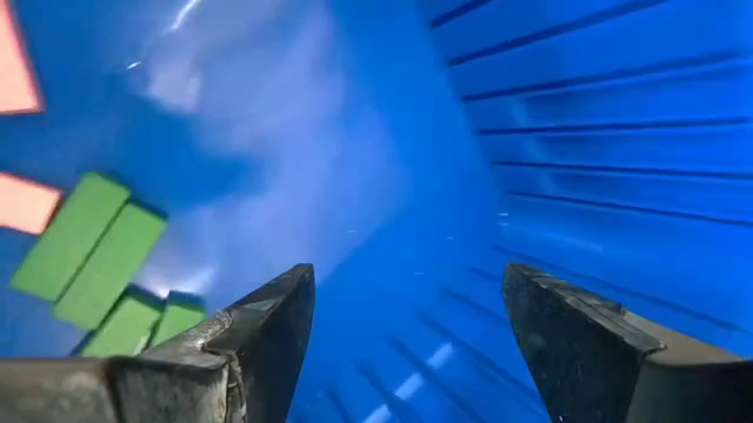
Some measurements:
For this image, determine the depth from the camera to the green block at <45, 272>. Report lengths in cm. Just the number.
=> 20.7
